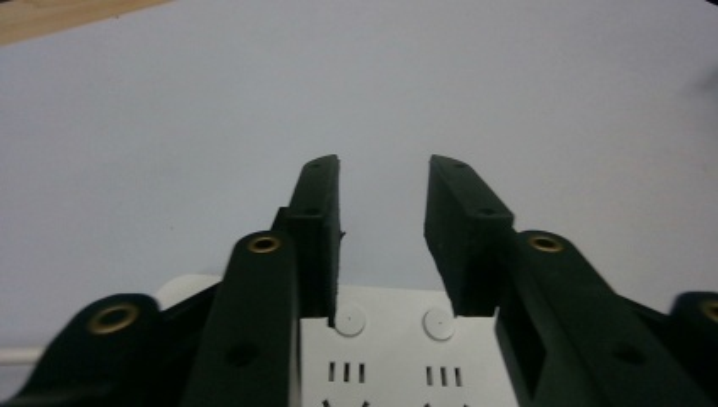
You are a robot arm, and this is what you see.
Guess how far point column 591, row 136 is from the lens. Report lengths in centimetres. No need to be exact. 31
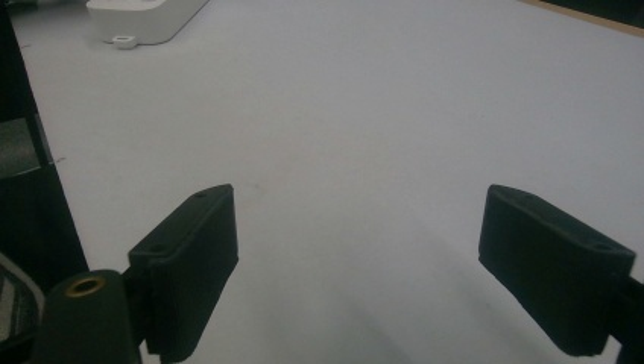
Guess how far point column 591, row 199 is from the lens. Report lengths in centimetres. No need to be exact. 18
